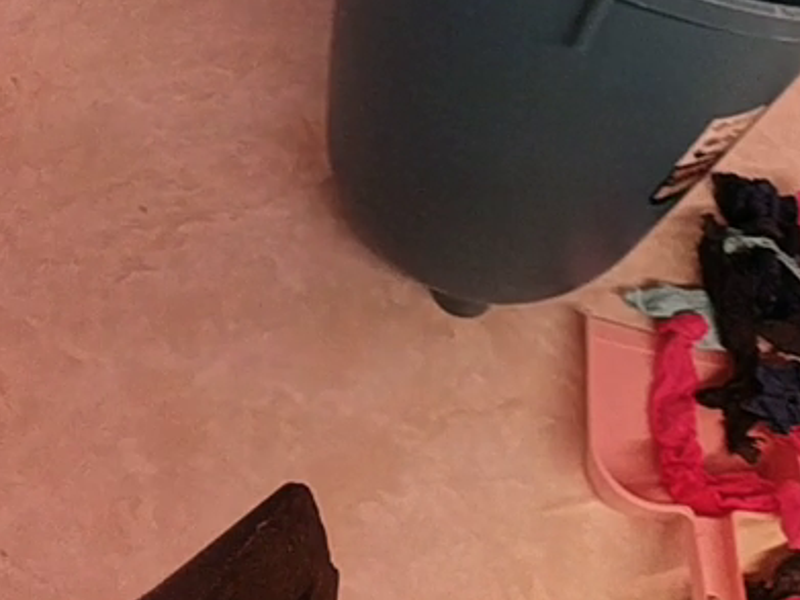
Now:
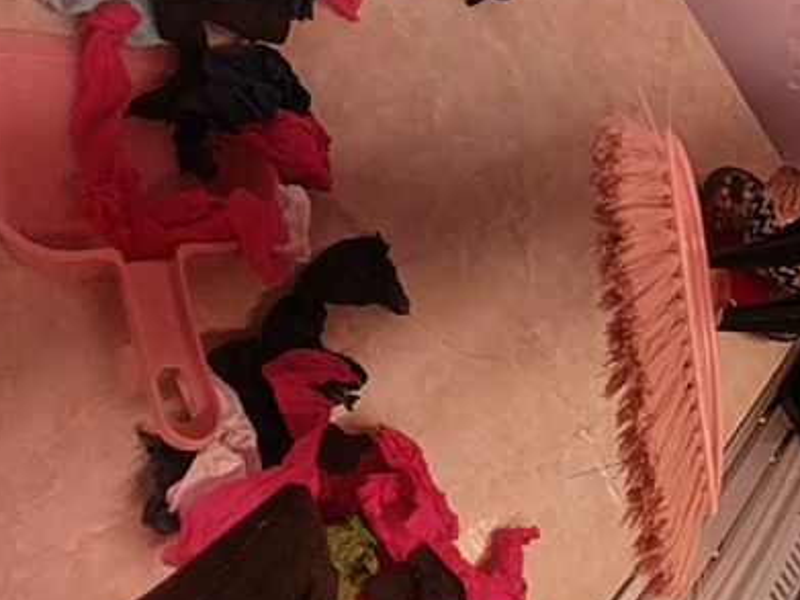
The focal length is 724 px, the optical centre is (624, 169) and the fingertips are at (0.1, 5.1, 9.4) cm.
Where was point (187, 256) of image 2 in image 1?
[739, 520]
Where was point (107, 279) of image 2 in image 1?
[667, 523]
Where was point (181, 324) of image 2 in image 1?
[728, 567]
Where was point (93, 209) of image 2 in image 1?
[673, 474]
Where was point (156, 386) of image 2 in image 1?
out of view
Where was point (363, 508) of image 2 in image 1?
out of view
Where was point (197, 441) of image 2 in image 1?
out of view
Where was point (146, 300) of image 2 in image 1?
[705, 545]
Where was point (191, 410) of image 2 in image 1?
out of view
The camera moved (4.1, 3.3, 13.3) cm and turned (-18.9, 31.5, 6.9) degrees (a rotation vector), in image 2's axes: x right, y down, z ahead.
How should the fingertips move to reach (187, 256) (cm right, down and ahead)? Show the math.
Match in image 1: (739, 520)
Lens distortion: too large to triangulate
Depth ~ 25.1 cm
Right of the camera ~ -17.4 cm
Down from the camera ~ 3.5 cm
From the fingertips = (right, down, depth) - fingertips = (-17.4, 3.5, 25.1) - (0.1, 5.1, 9.4) = (-17.5, -1.6, 15.7) cm
Between the fingers? no
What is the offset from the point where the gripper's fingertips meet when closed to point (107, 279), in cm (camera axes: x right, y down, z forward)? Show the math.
Match in image 1: (667, 523)
Lens distortion: too large to triangulate
Depth ~ 24.3 cm
Right of the camera ~ -21.3 cm
Down from the camera ~ 4.5 cm
From the fingertips = (right, down, depth) - fingertips = (-21.3, 4.5, 24.3) - (0.1, 5.1, 9.4) = (-21.4, -0.6, 14.9) cm
Between the fingers? no
